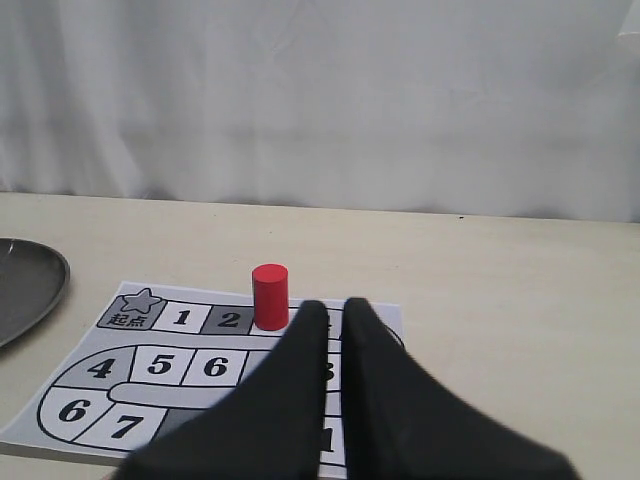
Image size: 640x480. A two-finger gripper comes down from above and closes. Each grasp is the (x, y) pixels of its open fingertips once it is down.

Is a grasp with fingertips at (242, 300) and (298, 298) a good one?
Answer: Yes

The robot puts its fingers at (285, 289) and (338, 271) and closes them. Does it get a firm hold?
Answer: No

